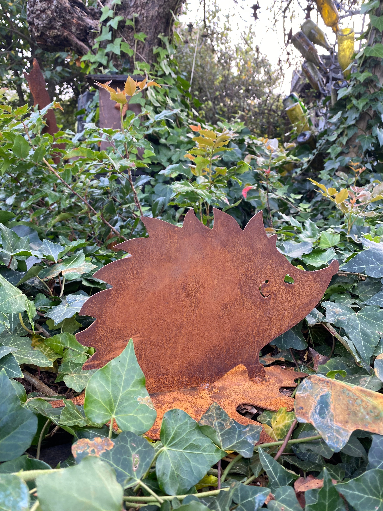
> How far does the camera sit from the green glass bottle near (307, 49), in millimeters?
Somewhere near 1930 millimeters.
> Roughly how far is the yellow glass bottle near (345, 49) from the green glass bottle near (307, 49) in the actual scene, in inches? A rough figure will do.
Just about 8 inches.
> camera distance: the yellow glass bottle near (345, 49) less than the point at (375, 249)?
No.
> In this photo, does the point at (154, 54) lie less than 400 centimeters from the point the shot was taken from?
Yes.
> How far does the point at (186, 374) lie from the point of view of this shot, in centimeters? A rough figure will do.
It's 61 centimeters away.
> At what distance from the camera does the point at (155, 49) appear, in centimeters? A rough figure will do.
The depth is 157 centimeters.
